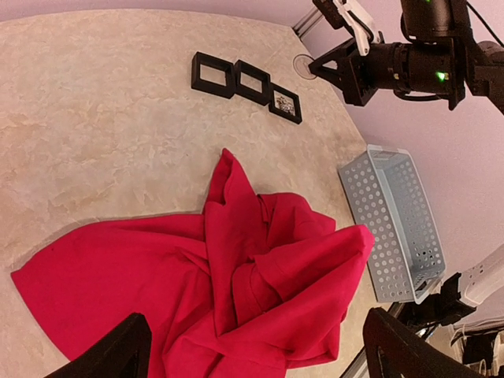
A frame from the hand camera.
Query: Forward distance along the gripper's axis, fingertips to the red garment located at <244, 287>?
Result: The red garment located at <244, 287>: 13.4 cm.
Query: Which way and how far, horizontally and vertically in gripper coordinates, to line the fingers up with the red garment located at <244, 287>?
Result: It's 0.7 cm left and 11.3 cm down.
